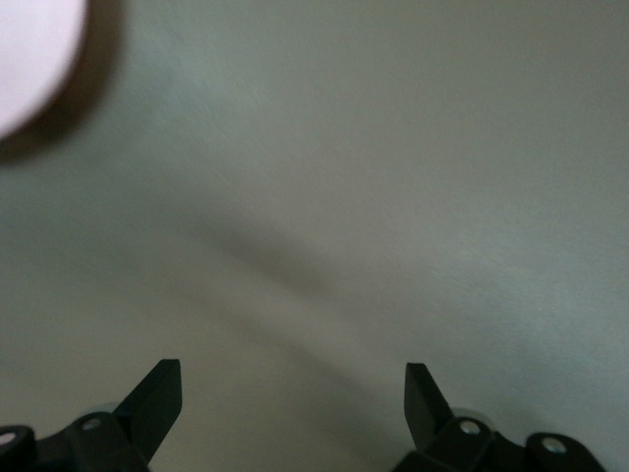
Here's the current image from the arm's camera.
Along the tool's pointing axis, how far past the tip is the pink plate at (30, 58)? A rough figure will do. Use a full sentence.
Along the tool axis, the pink plate at (30, 58) sits beyond the tool tip by 84 millimetres.
How far must the arm move sideways so the gripper is aligned with the pink plate at (30, 58)? A rough figure will do. Use a full sentence.
Compared with the fingertips, the pink plate at (30, 58) sits off to the side by 167 millimetres left.
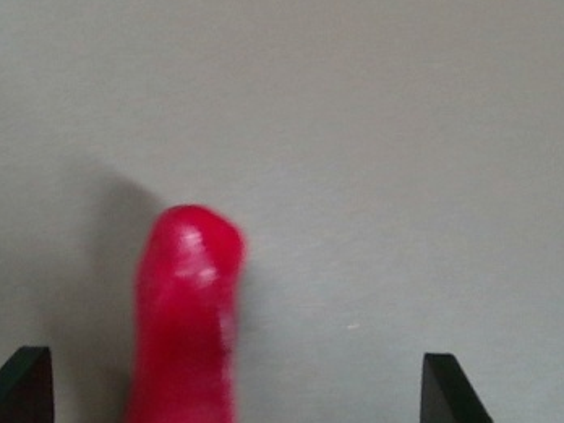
How far must the arm move sideways so the gripper is aligned with the chili pepper at (180, 396)? A rough figure will do. Use a full sentence.
Compared with the fingertips, the chili pepper at (180, 396) sits off to the side by 15 millimetres left.
